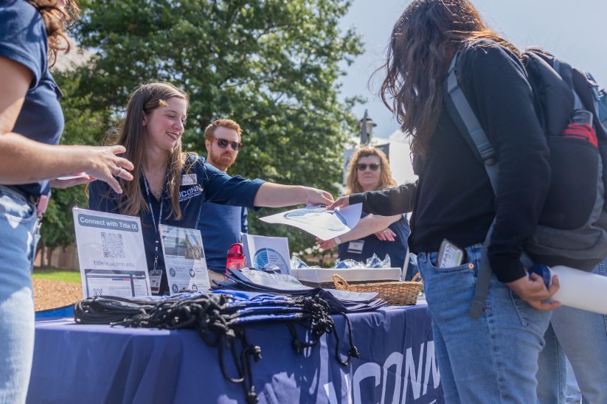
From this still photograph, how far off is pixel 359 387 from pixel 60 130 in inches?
51.1

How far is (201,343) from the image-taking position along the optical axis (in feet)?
4.49

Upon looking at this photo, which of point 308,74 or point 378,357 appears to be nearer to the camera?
point 378,357

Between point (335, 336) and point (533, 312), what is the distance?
640mm

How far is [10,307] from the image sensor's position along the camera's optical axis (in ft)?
3.60

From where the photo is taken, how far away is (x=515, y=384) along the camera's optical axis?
137 cm

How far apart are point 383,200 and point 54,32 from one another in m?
1.70

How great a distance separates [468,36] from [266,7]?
1296 cm

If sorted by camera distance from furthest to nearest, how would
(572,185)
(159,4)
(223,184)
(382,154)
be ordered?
(159,4)
(382,154)
(223,184)
(572,185)

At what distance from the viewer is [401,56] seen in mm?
1673

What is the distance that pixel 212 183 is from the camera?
2587 millimetres

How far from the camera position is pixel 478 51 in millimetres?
1463

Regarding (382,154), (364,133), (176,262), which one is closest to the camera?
(176,262)

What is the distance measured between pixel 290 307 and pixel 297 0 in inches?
557

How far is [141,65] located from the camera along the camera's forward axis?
13.6 metres

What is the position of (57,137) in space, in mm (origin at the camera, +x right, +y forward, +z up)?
(-587, 1324, 154)

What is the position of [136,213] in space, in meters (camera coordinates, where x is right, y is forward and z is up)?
(-0.68, 2.25, -0.05)

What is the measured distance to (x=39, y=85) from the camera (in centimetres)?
121

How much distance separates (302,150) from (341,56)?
10.9 feet

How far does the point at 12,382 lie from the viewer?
3.59ft

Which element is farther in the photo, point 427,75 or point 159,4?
point 159,4

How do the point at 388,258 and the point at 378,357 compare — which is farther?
the point at 388,258

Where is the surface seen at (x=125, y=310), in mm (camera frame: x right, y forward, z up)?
(-496, 1526, -304)
